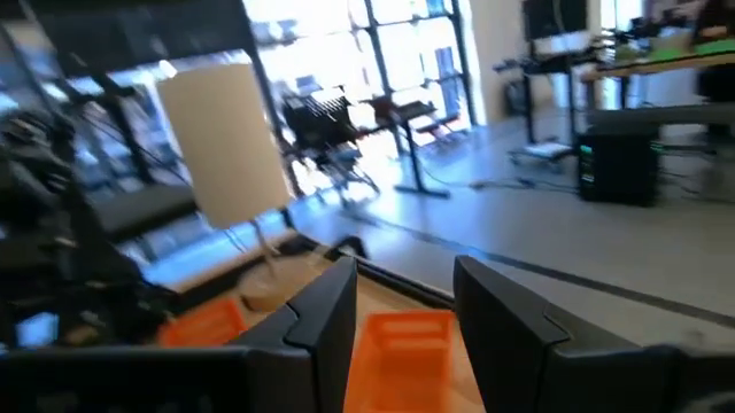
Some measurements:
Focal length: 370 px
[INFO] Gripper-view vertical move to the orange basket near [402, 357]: down
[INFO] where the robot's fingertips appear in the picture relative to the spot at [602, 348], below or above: above
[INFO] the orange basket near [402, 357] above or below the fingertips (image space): below
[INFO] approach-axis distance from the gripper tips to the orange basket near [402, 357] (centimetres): 28.9
